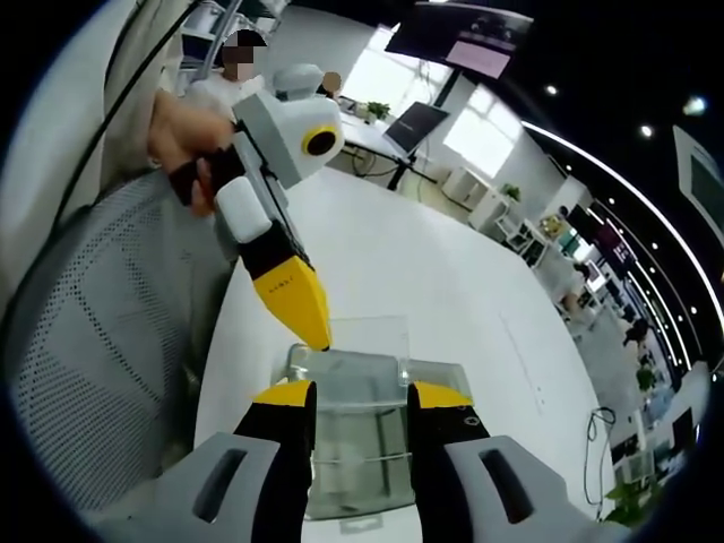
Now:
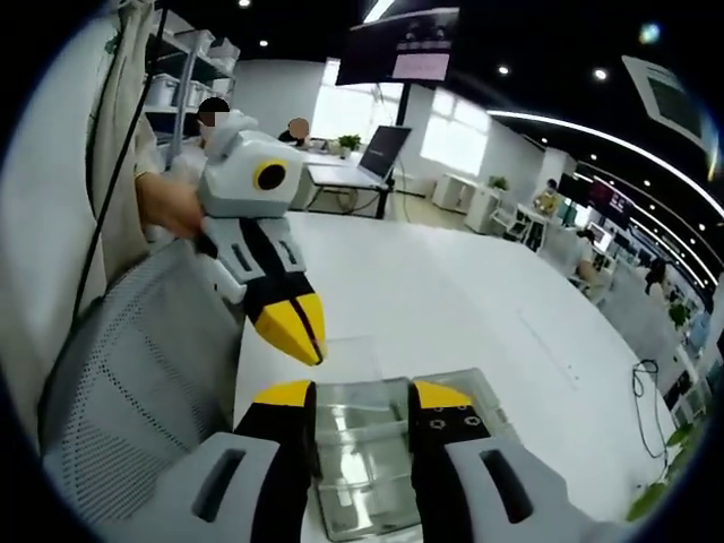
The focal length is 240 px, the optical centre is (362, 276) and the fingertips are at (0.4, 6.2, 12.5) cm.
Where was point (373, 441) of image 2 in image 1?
[347, 416]
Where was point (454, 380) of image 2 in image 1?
[435, 371]
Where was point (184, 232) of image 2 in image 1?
[187, 157]
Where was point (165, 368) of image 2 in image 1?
[143, 297]
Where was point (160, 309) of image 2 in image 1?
[151, 229]
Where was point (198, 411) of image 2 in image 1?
[169, 350]
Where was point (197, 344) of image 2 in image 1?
[182, 275]
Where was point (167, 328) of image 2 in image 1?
[154, 252]
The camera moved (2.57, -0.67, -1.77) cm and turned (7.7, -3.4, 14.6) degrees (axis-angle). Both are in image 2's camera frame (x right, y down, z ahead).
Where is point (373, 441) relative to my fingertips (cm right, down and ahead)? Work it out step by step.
In image 1: (347, 416)
Lens distortion: noticeable, but triangulation still works here
Without the rotation = (347, 416) rotated by (-7.7, 3.4, -14.6) degrees = (404, 461)
Parallax in x = 404 − 373 = 31 px
Pixels from centre = 404 − 362 = 42 px
Depth = (focal length × move right − pixels from centre × move ahead) / parallax = (240 × 2.57 − 42 × (-1.77)) / 31 = (616.8 − (-74.34)) / 31 = 691.14 / 31 = 22.3 cm
Right of the camera ≈ 1.2 cm
Down from the camera ≈ 18.5 cm
From the fingertips = (right, down, depth) − fingertips = (1.2, 18.5, 22.3) − (0.4, 6.2, 12.5) = (0.8, 12.3, 9.8) cm
Is that point where the fingertips would close? no
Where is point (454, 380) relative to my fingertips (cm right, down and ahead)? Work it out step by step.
In image 1: (435, 371)
Lens distortion: noticeable, but triangulation still works here
Without the rotation = (435, 371) rotated by (-7.7, 3.4, -14.6) degrees = (484, 387)
Parallax in x = 484 − 454 = 30 px
Pixels from centre = 484 − 362 = 122 px
Depth = (focal length × move right − pixels from centre × move ahead) / parallax = (240 × 2.57 − 122 × (-1.77)) / 30 = (616.8 − (-215.94)) / 30 = 832.74 / 30 = 27.8 cm
Right of the camera ≈ 12.0 cm
Down from the camera ≈ 13.7 cm
From the fingertips = (right, down, depth) − fingertips = (12.0, 13.7, 27.8) − (0.4, 6.2, 12.5) = (11.6, 7.5, 15.3) cm
Is that point where the fingertips would close? no
